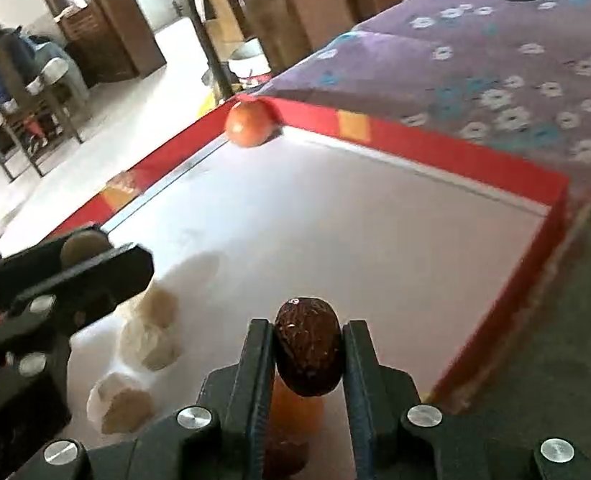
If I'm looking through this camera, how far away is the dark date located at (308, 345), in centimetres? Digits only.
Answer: 11
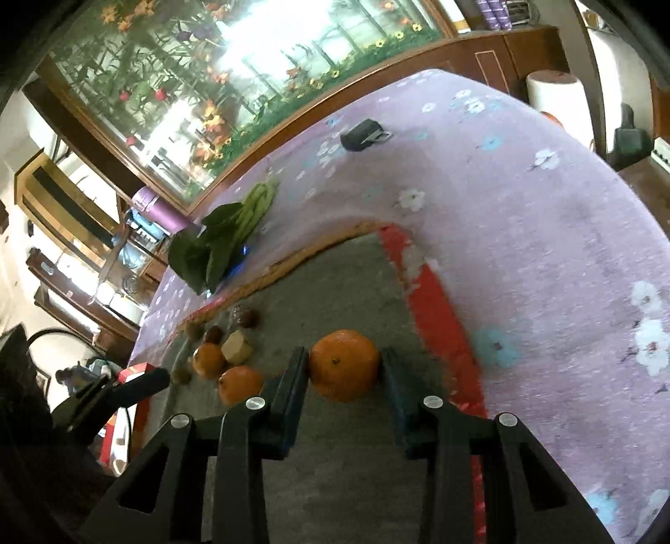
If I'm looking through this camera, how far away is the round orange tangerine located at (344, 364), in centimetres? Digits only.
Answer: 11
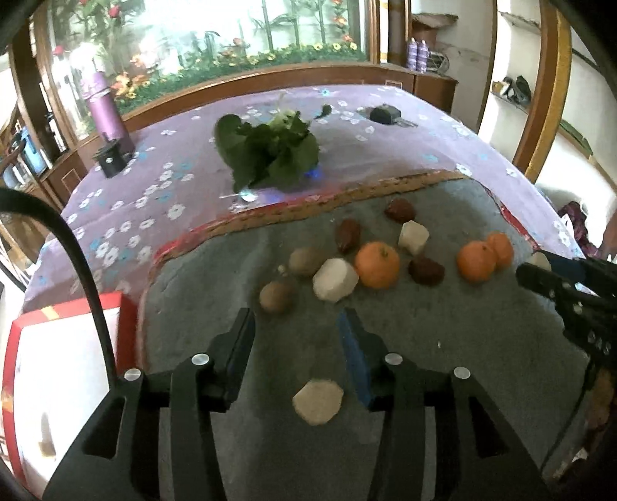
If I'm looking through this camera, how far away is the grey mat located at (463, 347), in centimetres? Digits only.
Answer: 13
